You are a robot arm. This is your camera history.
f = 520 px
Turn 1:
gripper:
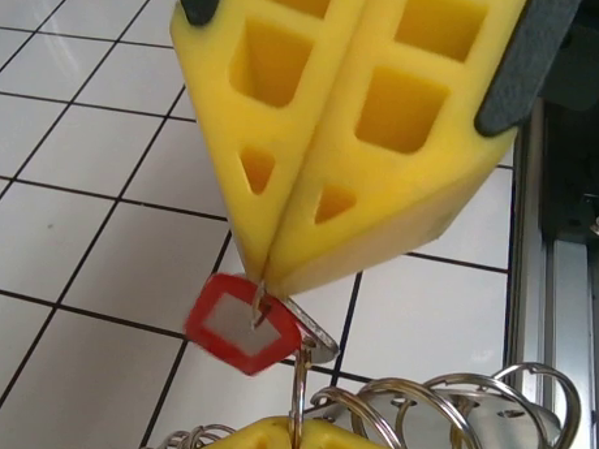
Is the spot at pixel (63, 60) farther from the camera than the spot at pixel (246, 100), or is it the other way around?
spot at pixel (63, 60)
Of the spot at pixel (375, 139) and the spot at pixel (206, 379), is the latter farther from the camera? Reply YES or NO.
YES
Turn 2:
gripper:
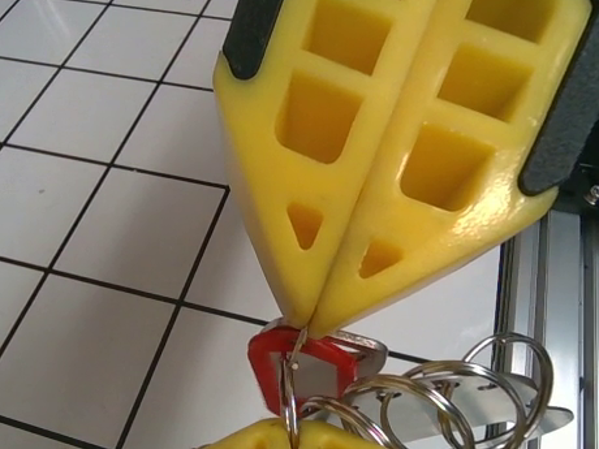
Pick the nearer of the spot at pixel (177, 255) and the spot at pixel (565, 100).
spot at pixel (565, 100)
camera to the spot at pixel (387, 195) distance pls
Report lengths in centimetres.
7.3
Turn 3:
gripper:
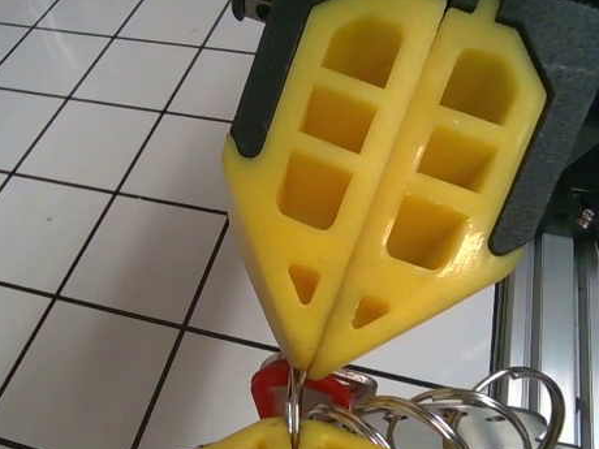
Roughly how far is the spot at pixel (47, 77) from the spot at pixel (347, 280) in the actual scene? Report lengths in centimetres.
52.7
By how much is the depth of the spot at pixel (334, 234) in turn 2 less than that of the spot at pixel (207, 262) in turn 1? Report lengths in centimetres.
29.8
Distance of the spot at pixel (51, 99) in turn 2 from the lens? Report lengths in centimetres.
45.3
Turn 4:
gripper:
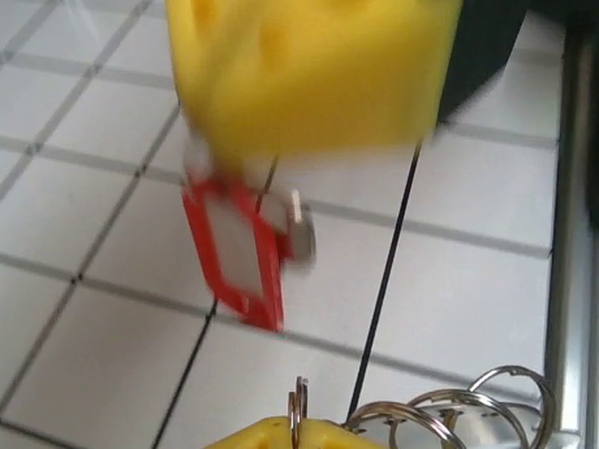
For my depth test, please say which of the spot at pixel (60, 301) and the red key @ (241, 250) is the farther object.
spot at pixel (60, 301)
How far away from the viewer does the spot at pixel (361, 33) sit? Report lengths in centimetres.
6.7
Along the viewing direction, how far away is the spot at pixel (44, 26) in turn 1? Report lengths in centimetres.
56.9
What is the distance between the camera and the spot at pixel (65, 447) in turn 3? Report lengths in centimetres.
29.6
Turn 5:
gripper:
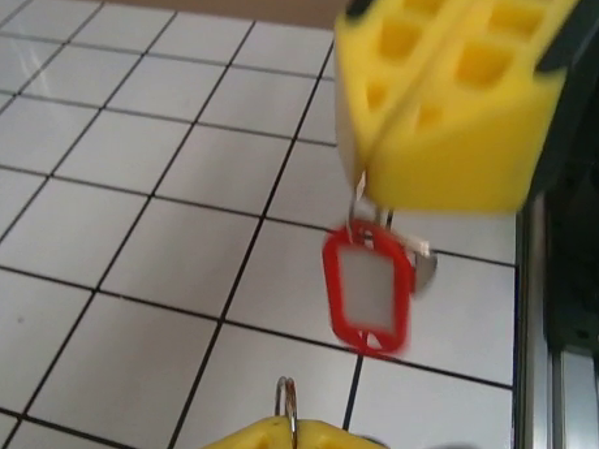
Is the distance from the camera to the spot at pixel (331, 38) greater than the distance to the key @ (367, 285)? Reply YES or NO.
YES
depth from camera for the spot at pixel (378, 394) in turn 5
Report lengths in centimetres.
32.4
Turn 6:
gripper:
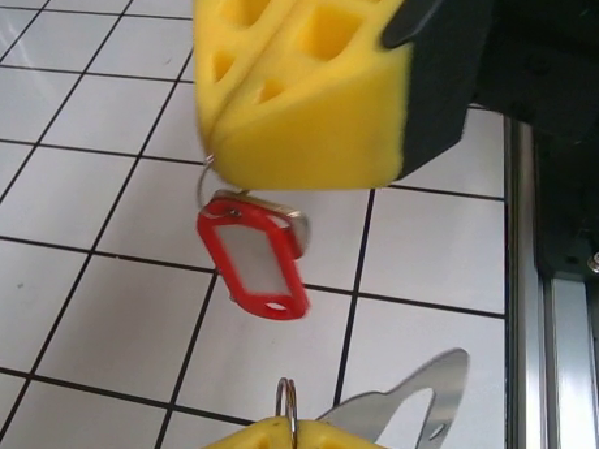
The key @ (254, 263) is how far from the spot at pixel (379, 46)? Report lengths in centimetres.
5.3
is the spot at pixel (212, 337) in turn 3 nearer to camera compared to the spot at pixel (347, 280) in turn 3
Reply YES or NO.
NO
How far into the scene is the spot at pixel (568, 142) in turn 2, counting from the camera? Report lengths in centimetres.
7.1
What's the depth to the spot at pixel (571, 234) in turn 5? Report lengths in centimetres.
37.3
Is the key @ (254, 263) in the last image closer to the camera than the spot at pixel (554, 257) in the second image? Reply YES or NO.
YES
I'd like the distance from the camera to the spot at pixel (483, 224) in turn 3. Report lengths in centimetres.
8.2
